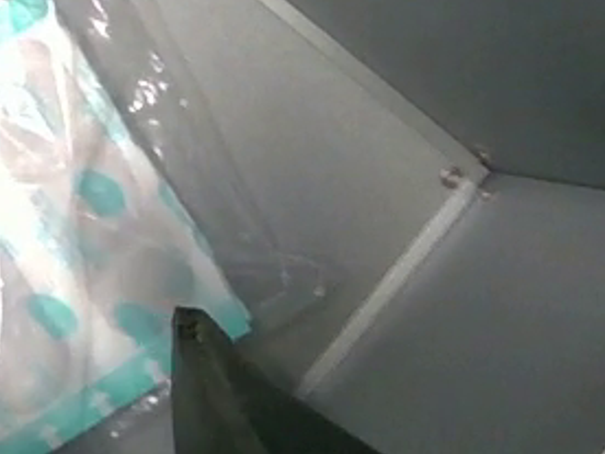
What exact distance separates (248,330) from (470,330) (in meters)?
0.052

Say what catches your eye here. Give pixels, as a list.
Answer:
- clear zip bag (29, 205)

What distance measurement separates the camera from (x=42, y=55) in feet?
0.655

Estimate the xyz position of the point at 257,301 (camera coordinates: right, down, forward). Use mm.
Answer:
(-11, 17, 224)

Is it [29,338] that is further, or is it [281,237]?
[281,237]

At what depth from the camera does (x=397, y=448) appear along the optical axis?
0.181 metres

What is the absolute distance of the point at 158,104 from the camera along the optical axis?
213 millimetres

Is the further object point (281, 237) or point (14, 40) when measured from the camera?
point (281, 237)

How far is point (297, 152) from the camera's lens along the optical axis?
0.222 metres

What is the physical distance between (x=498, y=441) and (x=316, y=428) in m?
0.066

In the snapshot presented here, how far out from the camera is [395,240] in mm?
231

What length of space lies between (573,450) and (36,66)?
12.8 cm

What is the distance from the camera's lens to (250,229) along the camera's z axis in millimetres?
222

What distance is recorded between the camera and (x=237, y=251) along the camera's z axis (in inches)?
8.73

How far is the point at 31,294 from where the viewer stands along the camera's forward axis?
20.2 centimetres

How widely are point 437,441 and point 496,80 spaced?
0.205 feet

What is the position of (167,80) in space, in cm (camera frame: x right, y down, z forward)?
(-3.1, -3.3, 21.3)
